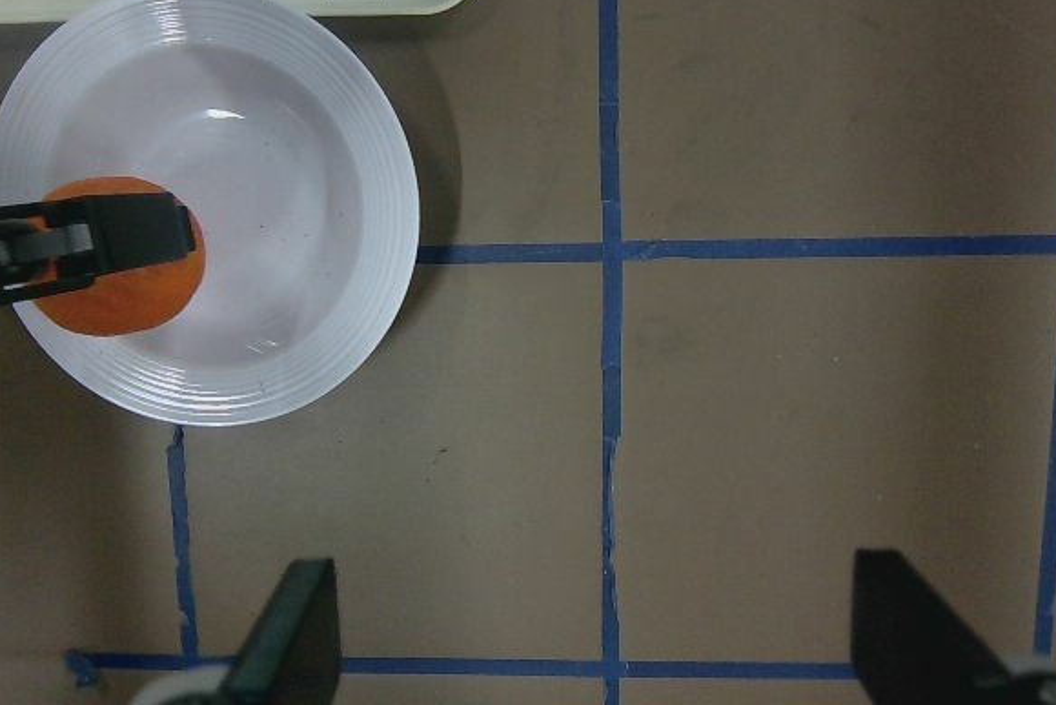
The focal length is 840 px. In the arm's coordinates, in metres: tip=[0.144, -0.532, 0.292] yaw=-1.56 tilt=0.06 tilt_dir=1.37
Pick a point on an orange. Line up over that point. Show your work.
Orange: at (124, 303)
Where the gripper would land: (585, 332)
Offset right in the picture ≈ -0.199 m
Offset up in the picture ≈ 0.029 m
Picture right, in the arm's axes = (cos(yaw), sin(yaw)) = (cos(-1.56), sin(-1.56)) = (0.011, -1.000)
Picture up, in the arm's axes = (-sin(yaw), cos(yaw)) = (1.000, 0.011)
Move = offset right × picture right + offset up × picture up = -0.199 × (0.011, -1.000) + 0.029 × (1.000, 0.011) = (0.027, 0.199) m
Goal = tip + move = (0.144, -0.532) + (0.027, 0.199) = (0.171, -0.333) m
Length of the move = √(0.027² + 0.199²) = 0.201 m
Lined up before the move (within 0.02 m)? 0.201 ≥ 0.02, so no
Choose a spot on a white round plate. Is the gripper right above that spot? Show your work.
White round plate: at (213, 93)
Where the gripper would land: (585, 332)
Offset right in the picture ≈ -0.191 m
Offset up in the picture ≈ 0.128 m
Picture right, in the arm's axes = (cos(yaw), sin(yaw)) = (cos(-1.56), sin(-1.56)) = (0.011, -1.000)
Picture up, in the arm's axes = (-sin(yaw), cos(yaw)) = (1.000, 0.011)
Move = offset right × picture right + offset up × picture up = -0.191 × (0.011, -1.000) + 0.128 × (1.000, 0.011) = (0.126, 0.192) m
Goal = tip + move = (0.144, -0.532) + (0.126, 0.192) = (0.270, -0.340) m
Length of the move = √(0.126² + 0.192²) = 0.230 m
Lined up (within 0.02 m)? 0.230 ≥ 0.02, so no
